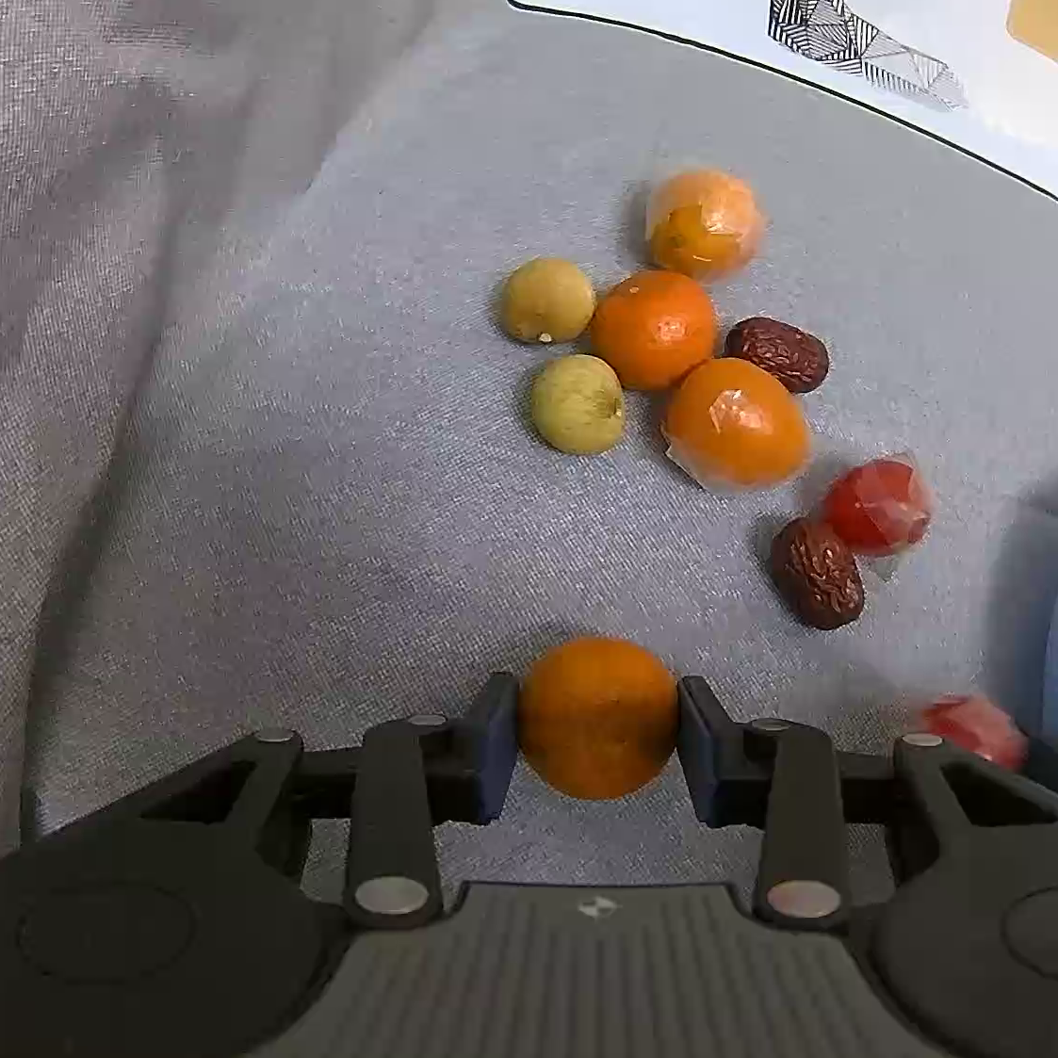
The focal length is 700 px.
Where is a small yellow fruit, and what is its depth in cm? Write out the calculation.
Pixel: (577, 392)
Opposite edges: (577, 354), (577, 453)
Size in pixels = 453 - 354 = 99 px
True size ≈ 2.7 cm
Distance from the camera = focal length × true size / size in pixels = 700 × 2.7 / 99 = 19.1 cm
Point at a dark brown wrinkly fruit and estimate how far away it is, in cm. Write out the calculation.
Pixel: (813, 566)
Opposite edges: (782, 596), (852, 552)
Size in pixels = √((852 - 782)² + (596 - 552)²) = 83 px
True size ≈ 2.3 cm
Distance from the camera = focal length × true size / size in pixels = 700 × 2.3 / 83 = 19.4 cm
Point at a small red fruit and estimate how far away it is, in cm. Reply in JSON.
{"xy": [876, 507], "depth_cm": 18.6}
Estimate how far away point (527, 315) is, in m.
0.195
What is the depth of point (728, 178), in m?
0.209
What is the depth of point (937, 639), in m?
0.201
